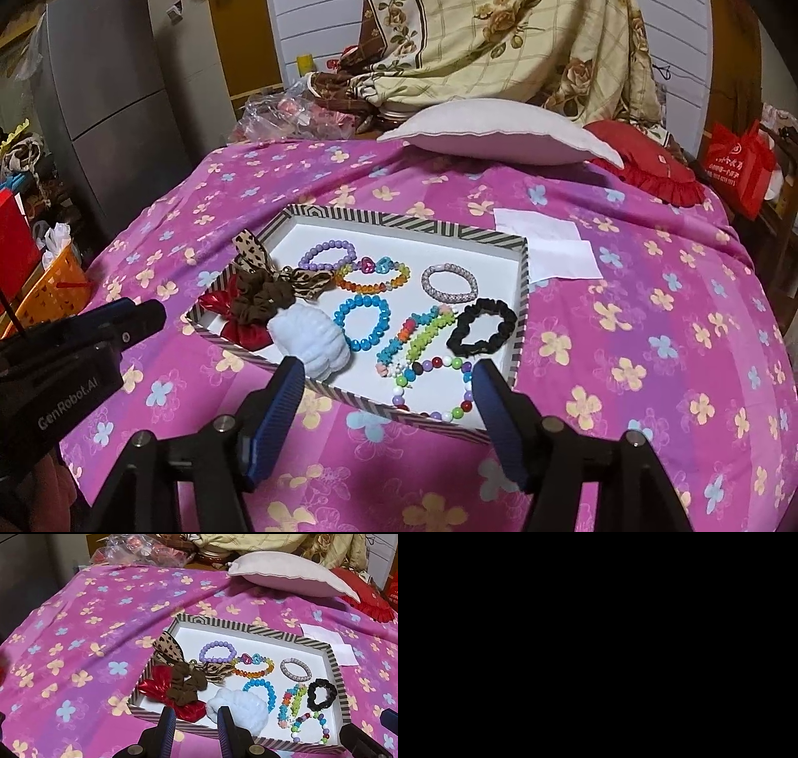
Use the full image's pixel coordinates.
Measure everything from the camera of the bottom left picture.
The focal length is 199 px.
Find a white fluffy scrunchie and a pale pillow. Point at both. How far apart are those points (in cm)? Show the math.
White fluffy scrunchie: pixel (241, 709), depth ≈ 24.5 cm
Pale pillow: pixel (287, 577), depth ≈ 45.6 cm
Offset across the image ≈ 33.9 cm
Depth offset = 45.6 - 24.5 = 21.1 cm
Straight-line distance = √(offset across the image² + depth offset²) = √(33.9² + 21.1²) = 39.9 cm
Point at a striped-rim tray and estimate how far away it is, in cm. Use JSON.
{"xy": [261, 632], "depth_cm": 38.2}
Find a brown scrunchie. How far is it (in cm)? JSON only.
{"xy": [186, 682], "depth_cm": 28.8}
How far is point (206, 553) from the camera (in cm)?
79.5
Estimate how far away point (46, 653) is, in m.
0.369
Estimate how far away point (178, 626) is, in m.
0.413
